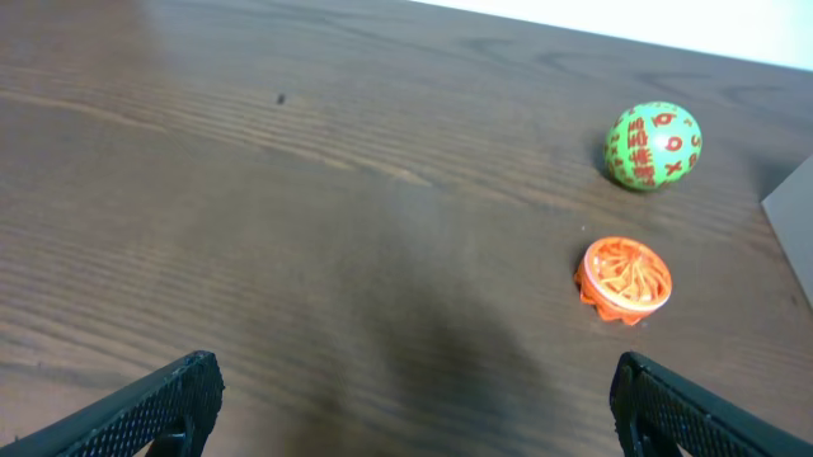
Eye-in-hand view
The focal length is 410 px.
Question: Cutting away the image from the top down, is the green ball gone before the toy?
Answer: Yes.

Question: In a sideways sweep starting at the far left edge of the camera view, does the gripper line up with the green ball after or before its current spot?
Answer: After.

